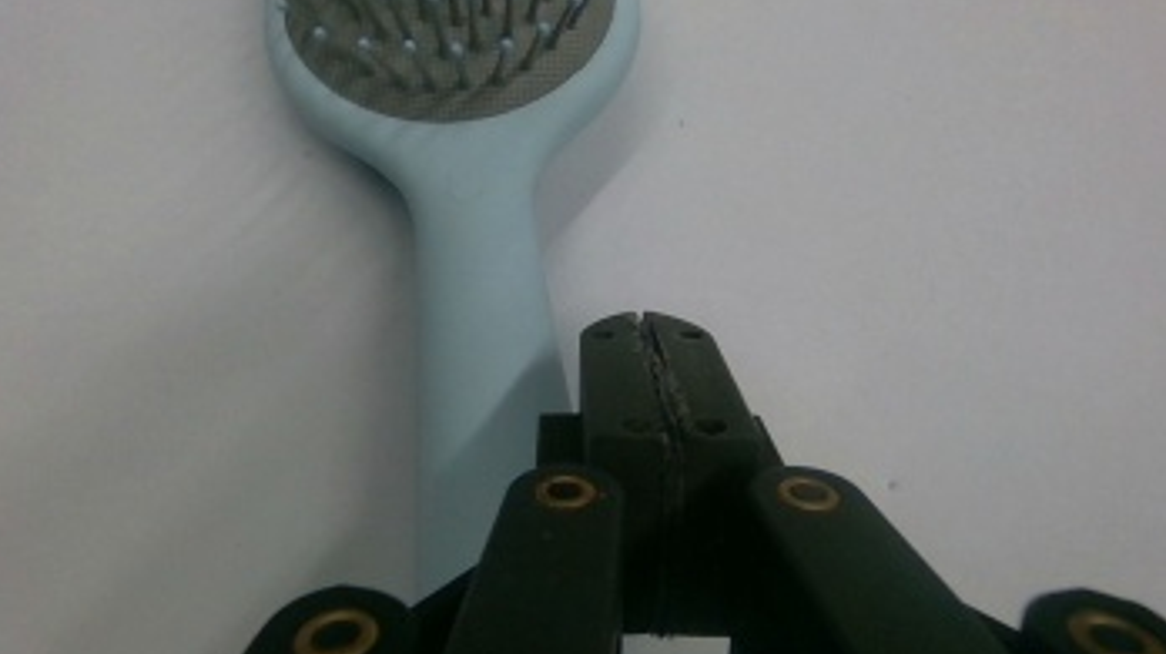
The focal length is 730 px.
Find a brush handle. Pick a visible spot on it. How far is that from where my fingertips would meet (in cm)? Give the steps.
Where the fingertips would meet: pixel (638, 376), depth ≈ 11.4 cm
Brush handle: pixel (490, 360), depth ≈ 9.4 cm
Forward = object depth − fingertip depth = 9.4 − 11.4 = -2.0 cm
Right of the fingertips ≈ -2.1 cm
Down from the fingertips ≈ -0.3 cm
Distance = √(forward² + right² + down²) = √((-2.0)² + (-2.1)² + (-0.3)²) = 2.9 cm
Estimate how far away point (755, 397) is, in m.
0.134
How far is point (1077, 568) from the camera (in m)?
0.127
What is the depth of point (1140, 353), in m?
0.142
